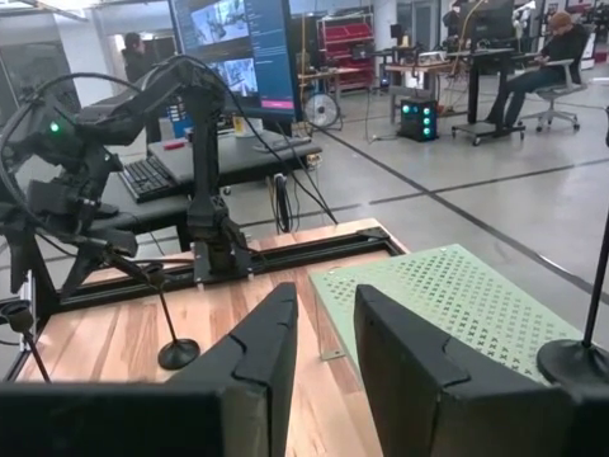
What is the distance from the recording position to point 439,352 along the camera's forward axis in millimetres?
70

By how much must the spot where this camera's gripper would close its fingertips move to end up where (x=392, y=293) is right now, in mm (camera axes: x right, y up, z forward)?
(102, -61, 401)

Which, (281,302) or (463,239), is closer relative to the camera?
(281,302)

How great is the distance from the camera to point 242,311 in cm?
76.1

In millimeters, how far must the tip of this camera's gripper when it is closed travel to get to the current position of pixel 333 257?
807

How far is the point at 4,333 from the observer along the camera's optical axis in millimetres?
765

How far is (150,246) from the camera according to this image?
3.719 feet

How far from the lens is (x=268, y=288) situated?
2.716 feet

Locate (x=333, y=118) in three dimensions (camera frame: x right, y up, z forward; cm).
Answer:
(38.9, 151.5, 572.9)

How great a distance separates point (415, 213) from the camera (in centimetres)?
316.6

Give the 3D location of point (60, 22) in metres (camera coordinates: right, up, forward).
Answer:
(-2.905, 2.453, 4.748)

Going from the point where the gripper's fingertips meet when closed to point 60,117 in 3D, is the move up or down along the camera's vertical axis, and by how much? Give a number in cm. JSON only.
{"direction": "up", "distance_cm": 15.8}

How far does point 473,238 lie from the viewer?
2.740 meters

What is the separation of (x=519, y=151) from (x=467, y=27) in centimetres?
143.0

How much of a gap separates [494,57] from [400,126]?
4.110ft

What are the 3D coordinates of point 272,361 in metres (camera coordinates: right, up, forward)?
(-0.005, -0.021, 0.065)

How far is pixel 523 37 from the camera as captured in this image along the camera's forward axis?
4.448m

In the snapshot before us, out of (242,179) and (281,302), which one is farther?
(242,179)

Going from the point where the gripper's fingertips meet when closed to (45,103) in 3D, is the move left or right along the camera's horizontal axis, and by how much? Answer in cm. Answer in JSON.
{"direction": "left", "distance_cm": 32.2}

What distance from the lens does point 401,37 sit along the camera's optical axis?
5133 mm

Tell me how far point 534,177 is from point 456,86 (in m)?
2.039

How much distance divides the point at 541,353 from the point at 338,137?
527.3 centimetres

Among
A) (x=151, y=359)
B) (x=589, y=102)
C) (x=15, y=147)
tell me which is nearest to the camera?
(x=15, y=147)

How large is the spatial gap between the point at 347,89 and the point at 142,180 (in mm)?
4985

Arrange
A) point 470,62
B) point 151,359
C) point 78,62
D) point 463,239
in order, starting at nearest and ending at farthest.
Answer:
point 151,359 < point 463,239 < point 470,62 < point 78,62

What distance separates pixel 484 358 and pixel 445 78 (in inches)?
225.43

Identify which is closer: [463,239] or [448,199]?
[463,239]
